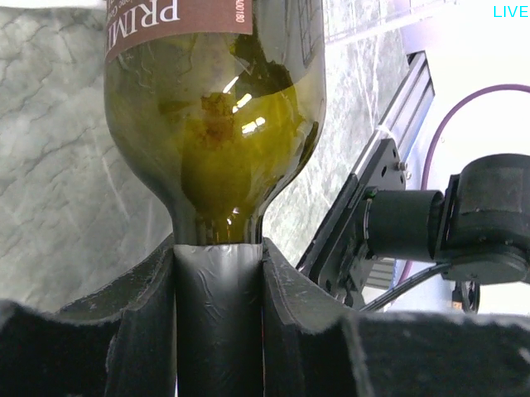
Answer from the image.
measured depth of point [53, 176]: 136 mm.
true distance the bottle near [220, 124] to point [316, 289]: 49 mm.
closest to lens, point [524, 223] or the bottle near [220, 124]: The bottle near [220, 124].
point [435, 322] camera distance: 34 mm.
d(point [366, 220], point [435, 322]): 295 mm.
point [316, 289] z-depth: 91 mm.
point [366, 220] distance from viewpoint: 320 mm.
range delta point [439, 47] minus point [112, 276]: 334 mm.
